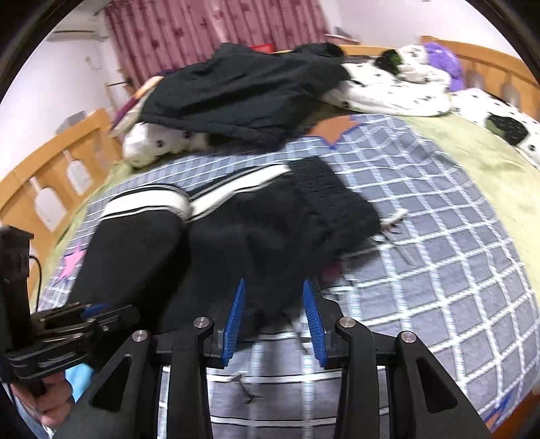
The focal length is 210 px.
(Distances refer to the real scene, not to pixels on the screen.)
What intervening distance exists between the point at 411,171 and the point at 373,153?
88 mm

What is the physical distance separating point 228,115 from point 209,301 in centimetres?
39.7

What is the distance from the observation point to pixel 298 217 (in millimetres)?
199

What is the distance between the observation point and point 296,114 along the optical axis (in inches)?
15.97

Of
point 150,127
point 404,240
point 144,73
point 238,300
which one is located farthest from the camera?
point 144,73

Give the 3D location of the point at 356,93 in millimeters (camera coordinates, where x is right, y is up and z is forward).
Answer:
(253, 418, 497)

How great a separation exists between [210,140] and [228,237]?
437mm

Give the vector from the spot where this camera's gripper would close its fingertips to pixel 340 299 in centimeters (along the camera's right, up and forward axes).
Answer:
(5.8, -2.4, 4.3)

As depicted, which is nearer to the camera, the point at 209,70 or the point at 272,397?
the point at 272,397

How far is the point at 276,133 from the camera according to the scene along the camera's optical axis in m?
0.402

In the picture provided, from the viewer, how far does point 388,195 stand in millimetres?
251

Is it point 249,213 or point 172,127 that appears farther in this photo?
point 172,127

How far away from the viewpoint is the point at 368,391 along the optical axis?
4.4 cm

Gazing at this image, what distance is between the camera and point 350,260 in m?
0.198

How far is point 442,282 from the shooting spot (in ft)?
0.477

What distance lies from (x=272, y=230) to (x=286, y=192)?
0.046 meters

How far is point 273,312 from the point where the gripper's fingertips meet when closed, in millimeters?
43

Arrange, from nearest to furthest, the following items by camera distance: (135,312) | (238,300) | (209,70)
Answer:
(238,300)
(135,312)
(209,70)

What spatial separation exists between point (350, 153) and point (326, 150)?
1.96 inches

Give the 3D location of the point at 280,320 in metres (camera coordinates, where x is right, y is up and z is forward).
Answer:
(0.006, -0.079, 0.172)

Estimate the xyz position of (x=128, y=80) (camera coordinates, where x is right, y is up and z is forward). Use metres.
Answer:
(-1.705, 1.762, 1.508)

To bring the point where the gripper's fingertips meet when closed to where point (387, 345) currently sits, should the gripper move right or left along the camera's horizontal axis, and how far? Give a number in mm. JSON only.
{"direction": "right", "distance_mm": 48}

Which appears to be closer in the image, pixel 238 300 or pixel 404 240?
pixel 238 300

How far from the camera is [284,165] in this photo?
0.861 ft

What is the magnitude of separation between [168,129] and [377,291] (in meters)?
0.650

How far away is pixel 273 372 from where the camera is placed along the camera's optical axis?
0.138 metres

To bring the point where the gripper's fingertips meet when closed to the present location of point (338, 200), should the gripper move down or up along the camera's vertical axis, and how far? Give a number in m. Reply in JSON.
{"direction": "up", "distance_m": 0.066}
